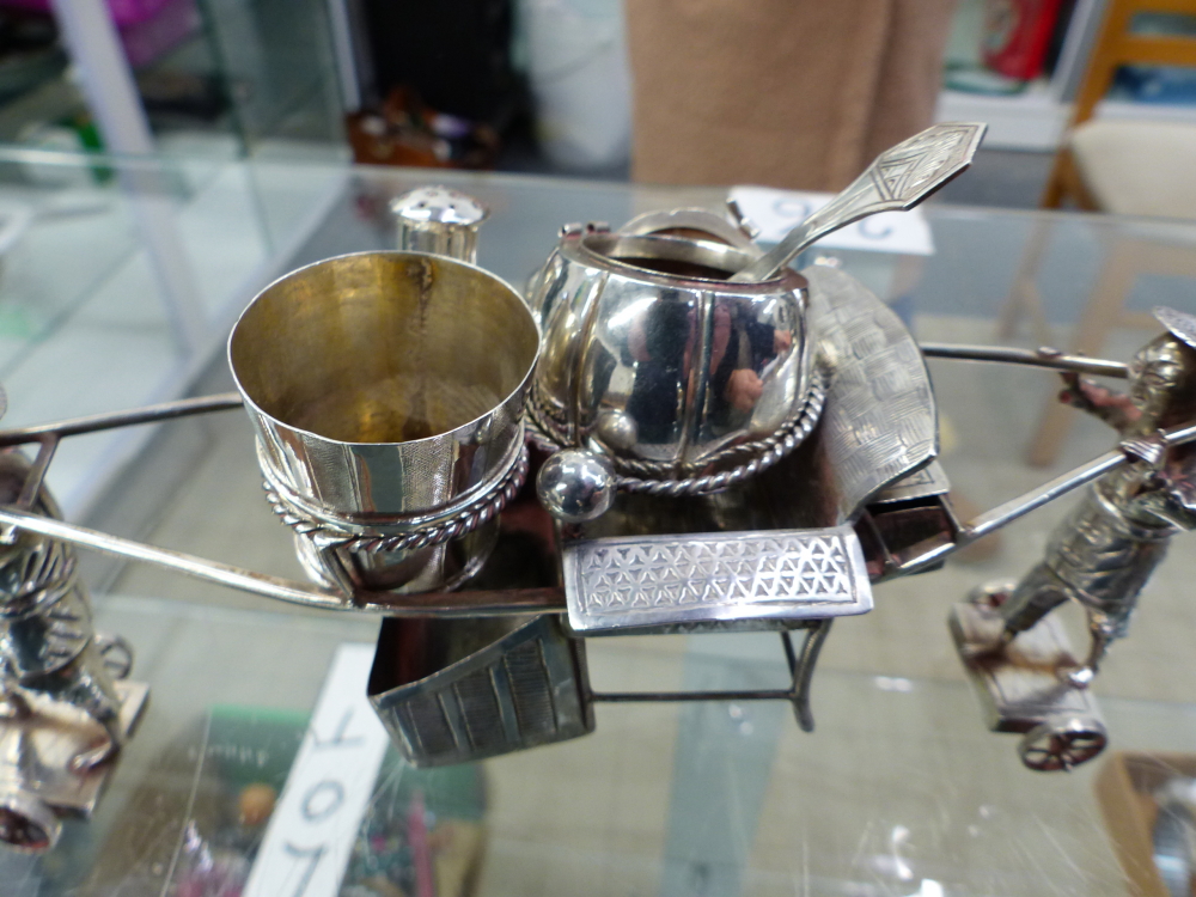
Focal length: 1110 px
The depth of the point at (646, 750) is 194 mm.
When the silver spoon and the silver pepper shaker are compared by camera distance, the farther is the silver pepper shaker.
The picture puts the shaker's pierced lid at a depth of 147 mm.
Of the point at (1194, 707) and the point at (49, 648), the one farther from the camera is the point at (1194, 707).
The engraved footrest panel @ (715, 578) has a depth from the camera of 128 mm.
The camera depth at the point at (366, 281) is 141 mm.
